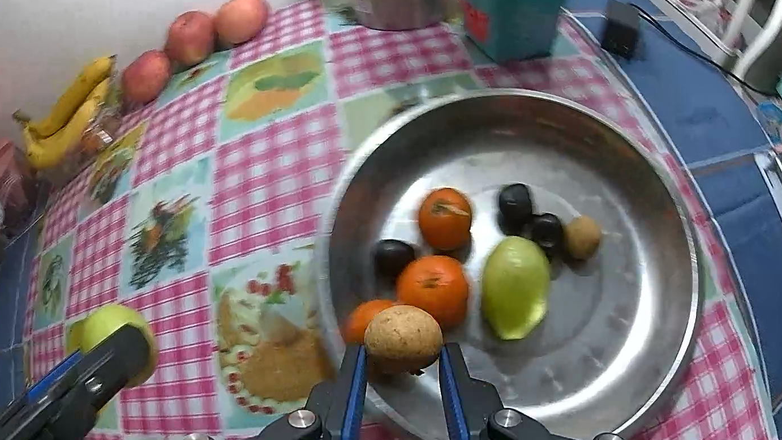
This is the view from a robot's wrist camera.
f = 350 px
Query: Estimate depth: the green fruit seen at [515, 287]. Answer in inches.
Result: Looks like 6.4 in.
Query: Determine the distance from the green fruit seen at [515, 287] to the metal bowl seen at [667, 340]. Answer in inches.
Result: 4.0 in
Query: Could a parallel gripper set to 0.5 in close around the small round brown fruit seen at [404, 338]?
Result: no
